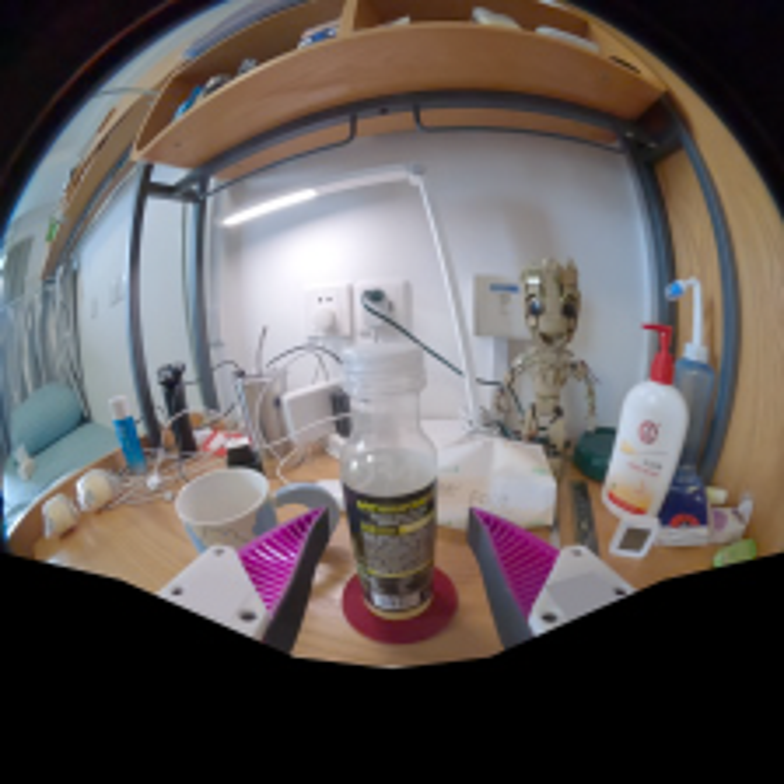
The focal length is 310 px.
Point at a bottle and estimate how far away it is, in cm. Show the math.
Pixel: (386, 460)
Opposite edges: (344, 481), (435, 481)
Apparent size = 435 - 344 = 91 px
Real size: about 4.1 cm
Depth = focal length * real size / apparent size = 310 * 4.1 / 91 = 14.0 cm
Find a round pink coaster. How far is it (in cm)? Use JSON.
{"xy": [442, 607], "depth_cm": 18.3}
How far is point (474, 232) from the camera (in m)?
0.411
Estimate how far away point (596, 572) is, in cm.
6.8
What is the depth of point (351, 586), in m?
0.208
